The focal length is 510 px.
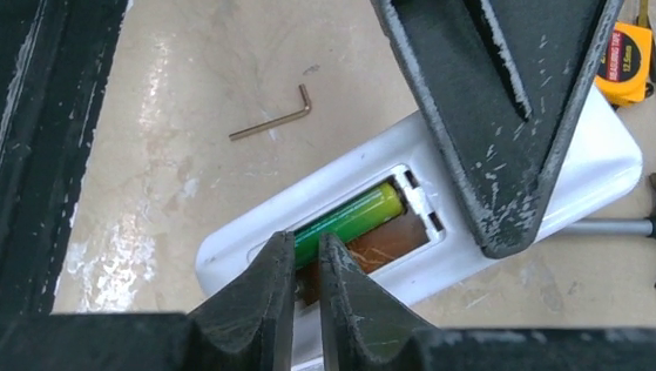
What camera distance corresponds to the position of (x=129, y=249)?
34.0 cm

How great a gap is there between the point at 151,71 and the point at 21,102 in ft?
0.303

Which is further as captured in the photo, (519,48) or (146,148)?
(146,148)

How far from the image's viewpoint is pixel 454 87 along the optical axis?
131mm

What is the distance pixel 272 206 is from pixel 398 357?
0.119m

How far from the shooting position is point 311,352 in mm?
151

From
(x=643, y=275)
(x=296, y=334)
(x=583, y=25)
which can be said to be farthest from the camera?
(x=643, y=275)

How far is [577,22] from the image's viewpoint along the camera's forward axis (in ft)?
0.412

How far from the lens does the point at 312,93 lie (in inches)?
14.18

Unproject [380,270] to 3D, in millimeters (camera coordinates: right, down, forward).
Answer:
(15, 24, 146)

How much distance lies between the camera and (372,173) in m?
0.149

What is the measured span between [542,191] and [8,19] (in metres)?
0.379

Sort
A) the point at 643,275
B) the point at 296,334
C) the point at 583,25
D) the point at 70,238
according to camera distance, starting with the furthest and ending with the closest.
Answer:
the point at 643,275 → the point at 70,238 → the point at 296,334 → the point at 583,25

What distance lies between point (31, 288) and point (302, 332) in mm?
264

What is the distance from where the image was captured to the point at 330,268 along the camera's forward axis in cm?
11.2

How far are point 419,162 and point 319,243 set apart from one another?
3.6cm

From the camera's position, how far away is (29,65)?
1.142 ft

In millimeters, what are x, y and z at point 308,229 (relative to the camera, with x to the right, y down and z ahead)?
(-6, 13, 151)

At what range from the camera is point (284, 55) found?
36.1cm

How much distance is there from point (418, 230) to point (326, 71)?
23.8 cm

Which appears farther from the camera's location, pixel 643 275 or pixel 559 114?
pixel 643 275

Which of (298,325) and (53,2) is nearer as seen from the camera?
(298,325)

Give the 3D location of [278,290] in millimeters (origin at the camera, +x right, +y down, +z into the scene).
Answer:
(-9, 20, 97)
